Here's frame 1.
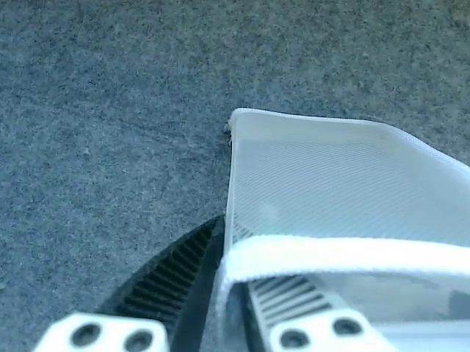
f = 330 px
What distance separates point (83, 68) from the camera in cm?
~28.8 cm
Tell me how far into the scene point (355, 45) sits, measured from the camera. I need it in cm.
~28.3 cm
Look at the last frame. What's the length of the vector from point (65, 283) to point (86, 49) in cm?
~19.8 cm
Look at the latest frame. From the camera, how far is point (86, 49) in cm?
~28.9 cm
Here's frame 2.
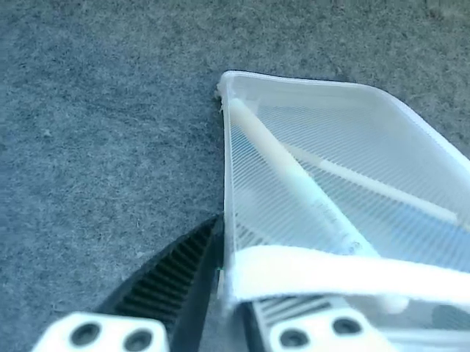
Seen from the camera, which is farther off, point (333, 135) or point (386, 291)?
point (333, 135)
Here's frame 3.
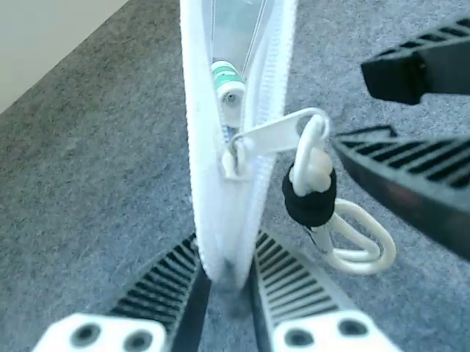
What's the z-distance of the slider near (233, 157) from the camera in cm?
~10.6 cm
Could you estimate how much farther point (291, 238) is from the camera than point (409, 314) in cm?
~4.0 cm
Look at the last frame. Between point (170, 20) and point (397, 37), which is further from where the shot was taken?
point (170, 20)
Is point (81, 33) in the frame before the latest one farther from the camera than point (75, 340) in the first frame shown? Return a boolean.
true
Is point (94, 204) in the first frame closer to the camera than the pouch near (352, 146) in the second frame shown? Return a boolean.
false
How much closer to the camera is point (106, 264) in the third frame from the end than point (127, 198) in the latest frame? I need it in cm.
4.4 cm
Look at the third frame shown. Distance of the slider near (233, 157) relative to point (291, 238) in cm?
~17.6 cm
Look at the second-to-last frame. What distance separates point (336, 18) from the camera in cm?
~28.1 cm
